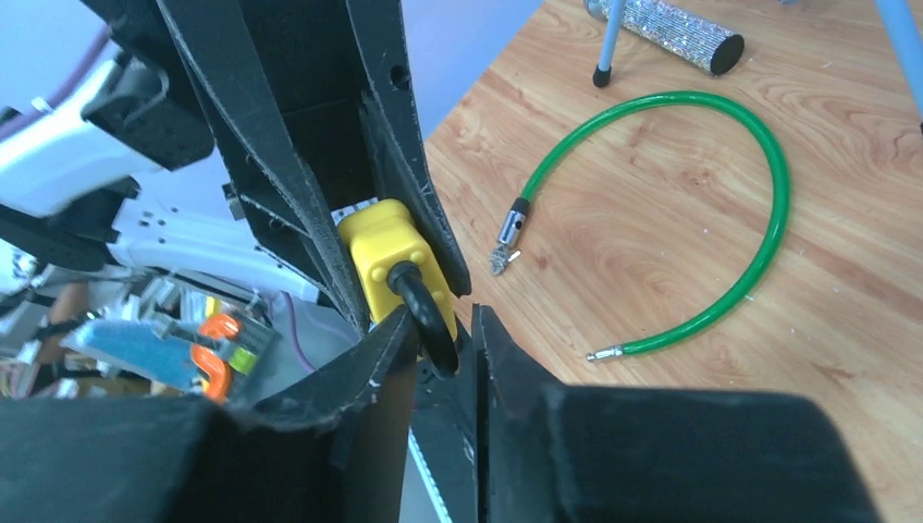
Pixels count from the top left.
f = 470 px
**Say right or left: where are the gripper jaws relative to the yellow lock at pixel 379,234 in the photo?**
right

**When the glittery microphone at pixel 703,43 is moved over to the yellow lock at pixel 379,234, does it end up farther from the camera or closer to it?**
closer

**relative to the yellow lock at pixel 379,234, is the glittery microphone at pixel 703,43 left or right in the picture?**
right

**Which vertical direction in the image is the yellow lock at pixel 379,234 from the glittery microphone at pixel 703,43? Answer up or down.**
down

